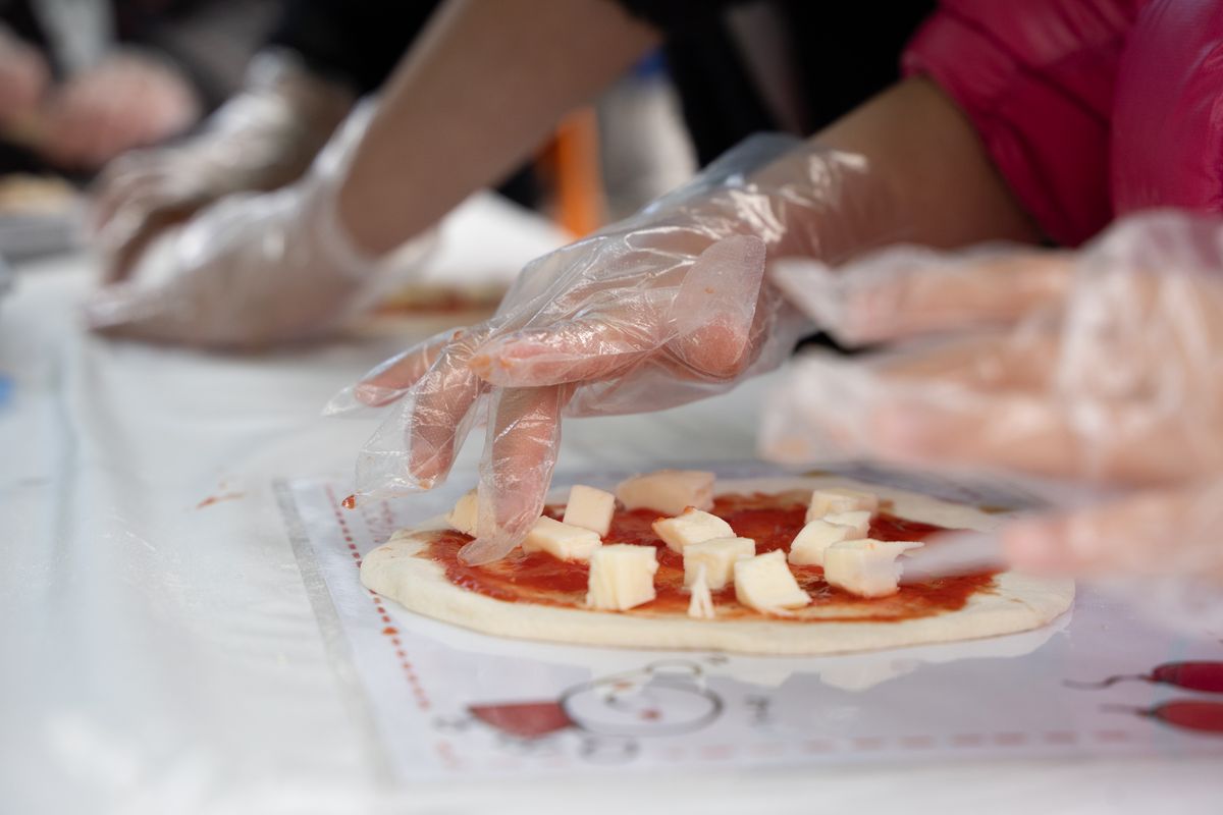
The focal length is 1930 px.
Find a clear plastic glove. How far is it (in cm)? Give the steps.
Position in the image: (614, 328)
Edges: (360, 494), (868, 171)
Size in pixels = √((868 − 360)² + (494 − 171)²) = 602 px
Actual size ≈ 19.0 cm
Distance = focal length × actual size / size in pixels = 1930 × 19.0 / 602 = 60.9 cm
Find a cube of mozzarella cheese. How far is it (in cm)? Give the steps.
Position in the image: (668, 490)
Edges: (616, 494), (711, 489)
Size in pixels = √((711 − 616)² + (494 − 489)²) = 95 px
Actual size ≈ 3.2 cm
Distance = focal length × actual size / size in pixels = 1930 × 3.2 / 95 = 65.0 cm
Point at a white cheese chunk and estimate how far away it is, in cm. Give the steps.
Position in the image: (866, 565)
Edges: (825, 568), (919, 545)
Size in pixels = √((919 − 825)² + (568 − 545)²) = 97 px
Actual size ≈ 2.9 cm
Distance = focal length × actual size / size in pixels = 1930 × 2.9 / 97 = 57.7 cm
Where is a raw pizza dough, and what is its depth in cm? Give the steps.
Position in the image: (723, 635)
Edges: (366, 586), (1070, 595)
Size in pixels = √((1070 − 366)² + (595 − 586)²) = 704 px
Actual size ≈ 19.9 cm
Distance = focal length × actual size / size in pixels = 1930 × 19.9 / 704 = 54.6 cm
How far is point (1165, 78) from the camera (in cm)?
62.5
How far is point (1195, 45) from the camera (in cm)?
61.1
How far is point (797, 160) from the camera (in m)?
0.711
